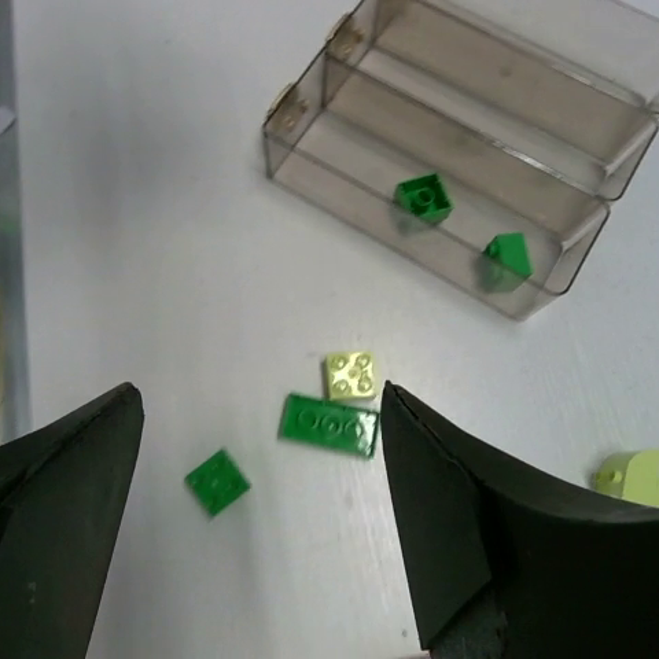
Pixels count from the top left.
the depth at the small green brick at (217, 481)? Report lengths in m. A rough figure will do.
0.35 metres
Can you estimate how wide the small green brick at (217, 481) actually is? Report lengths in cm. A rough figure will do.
3 centimetres
